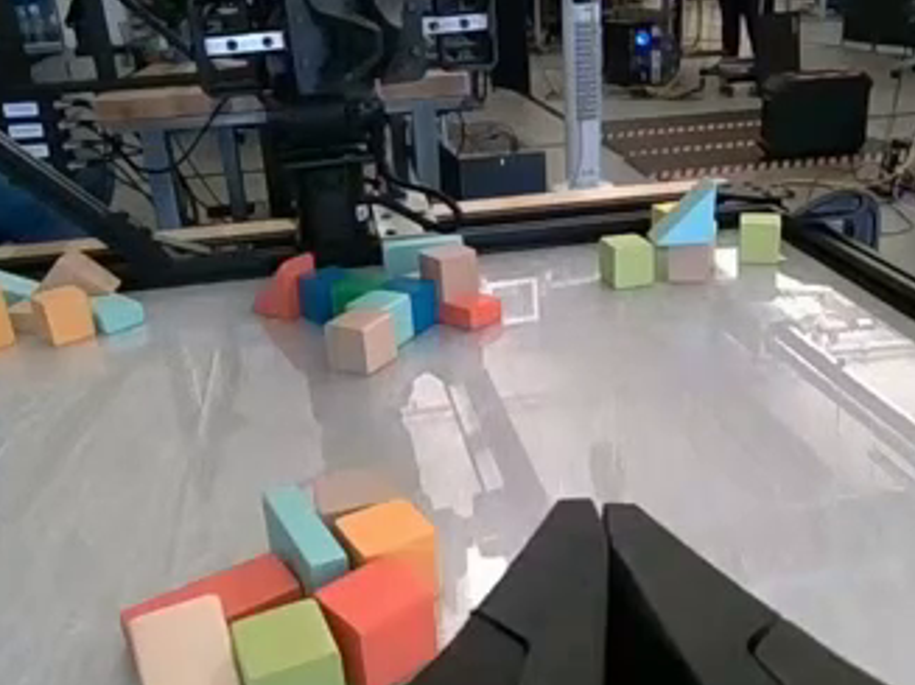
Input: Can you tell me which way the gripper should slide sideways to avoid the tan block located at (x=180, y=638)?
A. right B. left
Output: A
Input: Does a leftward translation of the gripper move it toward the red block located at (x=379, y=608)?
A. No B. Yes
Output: B
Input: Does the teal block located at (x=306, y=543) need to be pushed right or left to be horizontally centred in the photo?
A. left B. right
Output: B
